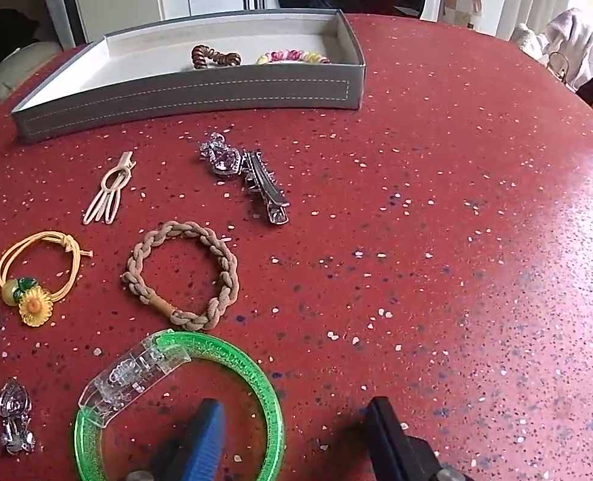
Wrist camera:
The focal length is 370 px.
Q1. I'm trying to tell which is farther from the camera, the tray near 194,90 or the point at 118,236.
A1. The tray near 194,90

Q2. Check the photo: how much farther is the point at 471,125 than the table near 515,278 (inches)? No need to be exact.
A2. 4 in

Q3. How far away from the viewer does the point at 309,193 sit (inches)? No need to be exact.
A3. 8 in

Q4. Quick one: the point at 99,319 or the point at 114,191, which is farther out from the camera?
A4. The point at 114,191

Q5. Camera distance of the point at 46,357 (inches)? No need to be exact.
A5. 5 in

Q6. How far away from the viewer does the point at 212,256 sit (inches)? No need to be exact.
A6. 7 in

